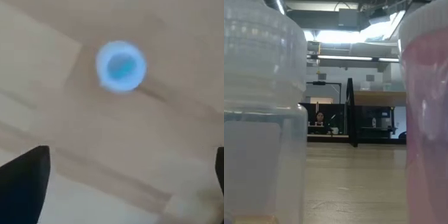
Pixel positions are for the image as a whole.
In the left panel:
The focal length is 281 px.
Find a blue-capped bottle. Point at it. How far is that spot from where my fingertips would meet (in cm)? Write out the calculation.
Where the fingertips would meet: at (136, 155), depth: about 10.9 cm
Blue-capped bottle: at (121, 66), depth: about 18.2 cm
Ahead = object depth - fingertip depth = 18.2 - 10.9 = 7.3 cm
Right of the fingertips: about -0.3 cm
Down from the fingertips: about -4.5 cm
Total distance = sqrt(ahead^2 + right^2 + down^2) = sqrt(7.3^2 + (-0.3)^2 + (-4.5)^2) = 8.6 cm
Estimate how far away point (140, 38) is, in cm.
23.7
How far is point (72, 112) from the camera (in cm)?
25.1
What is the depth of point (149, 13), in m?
0.23
